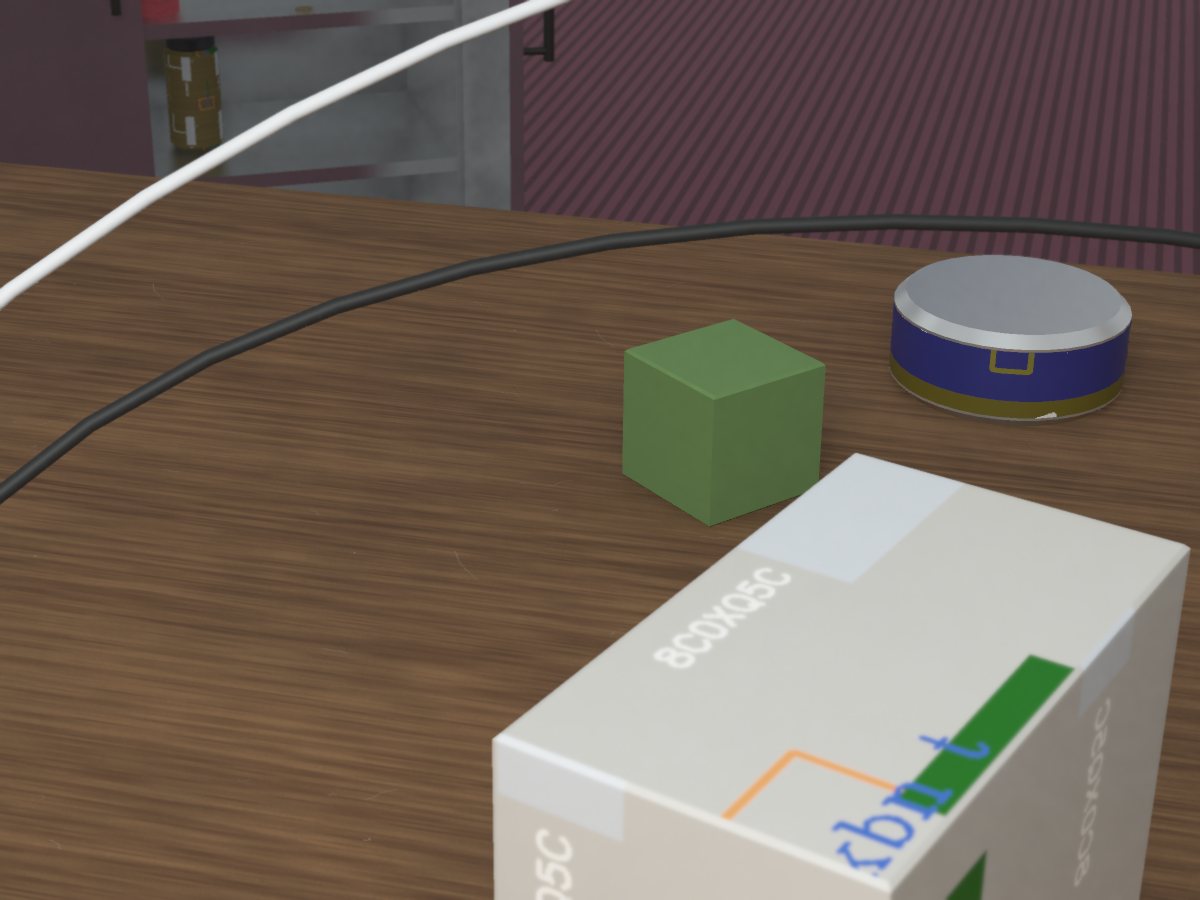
### What depth does the camera see the block located at (722, 420) at? A rough figure will do.
686 millimeters

### What depth does the camera see the surface at (618, 872) at? A rough figure will do.
283 millimeters

### What depth does the camera see the surface at (766, 414) at? A rough figure will do.
697 millimeters

### What depth does the camera see the can located at (1009, 340) at? A rough figure will do.
757 millimeters

### What depth does the camera see the surface at (133, 669) at? A rough figure will do.
621 millimeters

### What depth does the camera see the surface at (668, 851) at? A rough figure will do.
277 millimeters

### Estimate how far from the lens the surface at (782, 451) is. A rough figure will do.
708 millimeters

### Distance from the can located at (1009, 340) to the surface at (782, 451)? A rough figure will do.
103 millimeters

